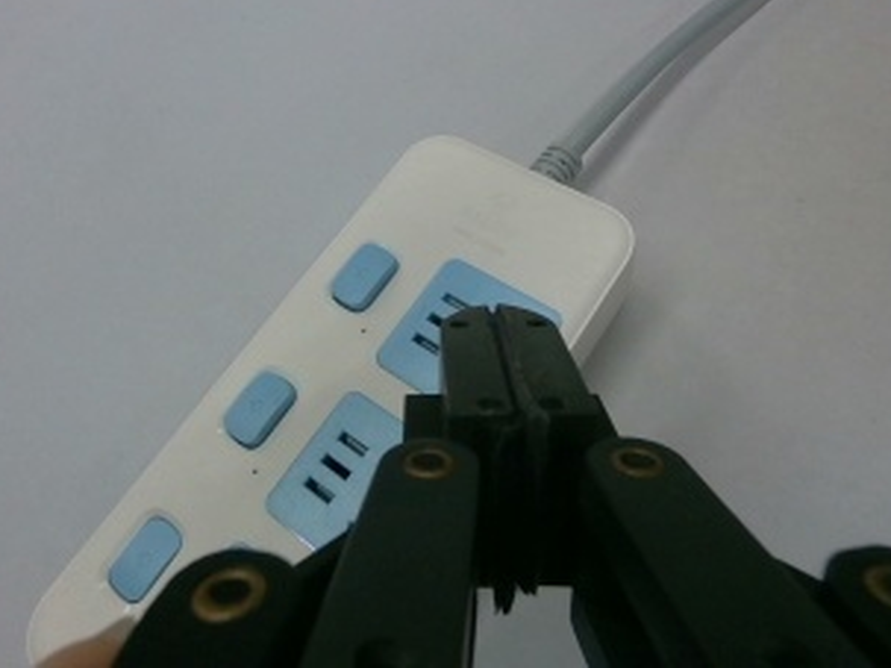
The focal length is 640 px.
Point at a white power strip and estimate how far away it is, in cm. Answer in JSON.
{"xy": [469, 233], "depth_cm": 16.9}
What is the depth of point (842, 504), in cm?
15.4
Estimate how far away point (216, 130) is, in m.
0.244
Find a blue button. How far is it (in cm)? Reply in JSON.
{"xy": [369, 269], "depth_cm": 16.7}
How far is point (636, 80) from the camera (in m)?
0.203
